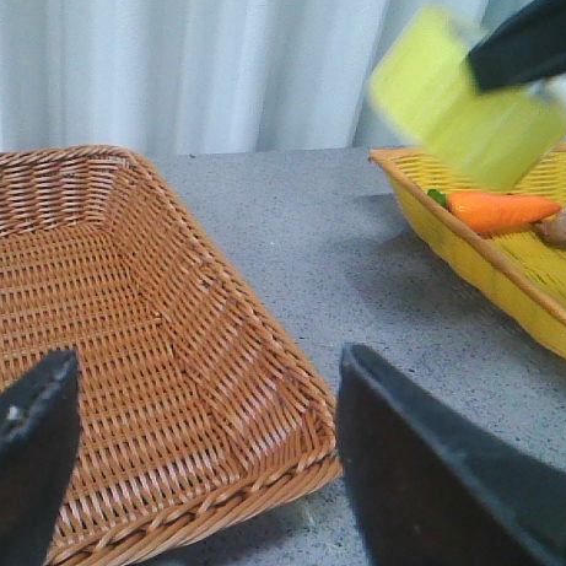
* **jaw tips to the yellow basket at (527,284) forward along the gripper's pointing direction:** 277 millimetres
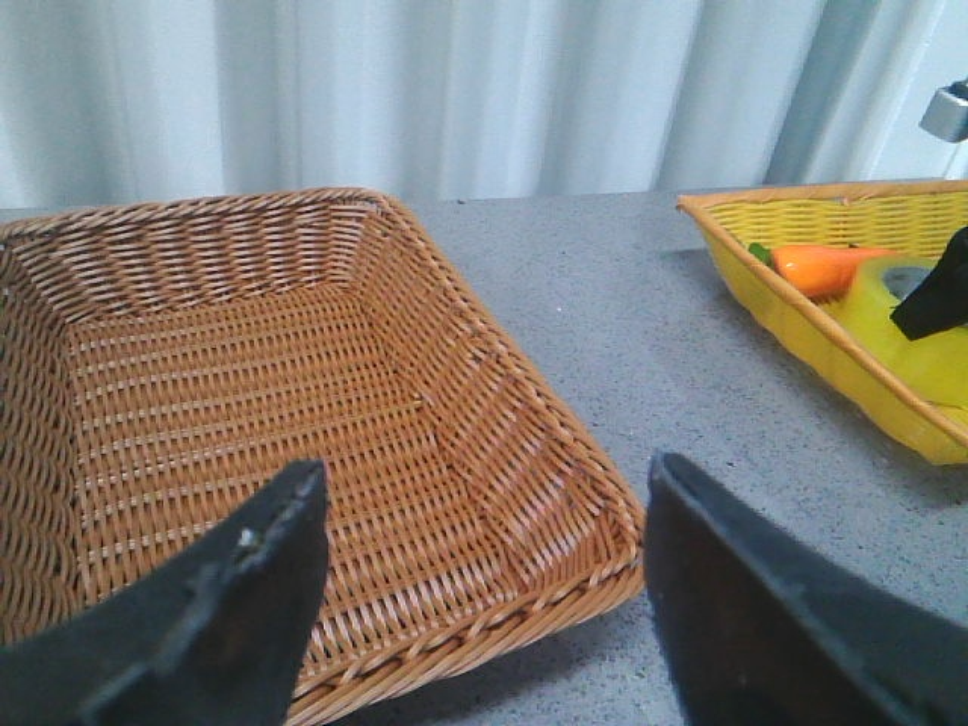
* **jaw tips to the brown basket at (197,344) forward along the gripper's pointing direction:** 298 millimetres
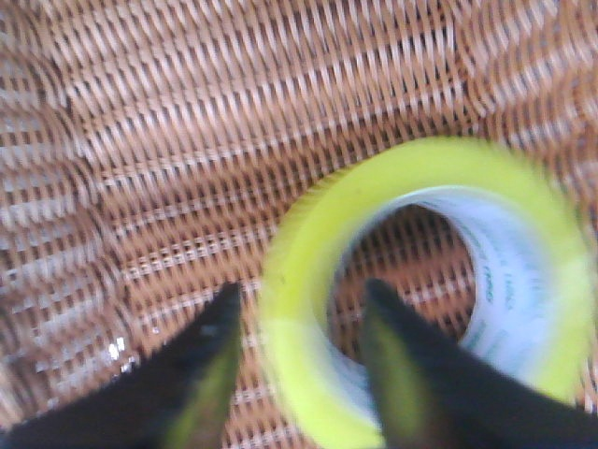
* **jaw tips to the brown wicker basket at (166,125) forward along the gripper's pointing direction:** 101 millimetres
